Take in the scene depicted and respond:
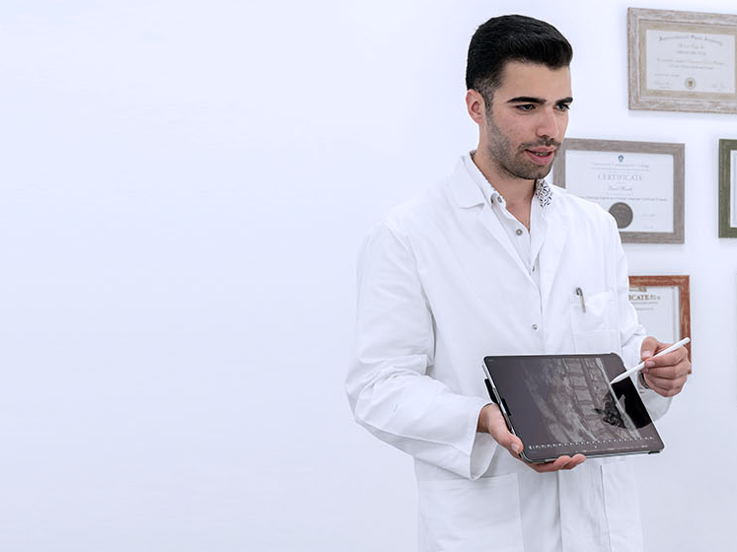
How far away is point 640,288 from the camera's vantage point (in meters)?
2.93

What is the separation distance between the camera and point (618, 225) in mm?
2955

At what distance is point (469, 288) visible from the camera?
1.89m

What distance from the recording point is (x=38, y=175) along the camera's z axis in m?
2.72

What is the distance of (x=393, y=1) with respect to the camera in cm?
287

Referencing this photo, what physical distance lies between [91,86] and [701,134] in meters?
1.73

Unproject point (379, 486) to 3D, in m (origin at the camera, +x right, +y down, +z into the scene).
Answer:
(0.03, 0.57, 2.82)

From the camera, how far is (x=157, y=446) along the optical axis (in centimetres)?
276

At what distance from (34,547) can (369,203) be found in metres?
1.25

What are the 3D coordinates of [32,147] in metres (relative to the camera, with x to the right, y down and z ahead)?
(-0.86, -0.33, 2.72)

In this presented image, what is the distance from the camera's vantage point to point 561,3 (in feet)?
9.66

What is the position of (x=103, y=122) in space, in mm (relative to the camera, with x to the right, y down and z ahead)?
(-688, -400, 2747)

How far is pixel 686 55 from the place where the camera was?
2.98m

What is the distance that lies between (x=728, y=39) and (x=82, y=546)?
7.59 feet

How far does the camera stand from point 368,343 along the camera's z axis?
185cm

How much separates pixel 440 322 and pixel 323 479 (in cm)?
107

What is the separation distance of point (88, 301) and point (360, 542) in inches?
38.2

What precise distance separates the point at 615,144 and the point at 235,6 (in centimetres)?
112
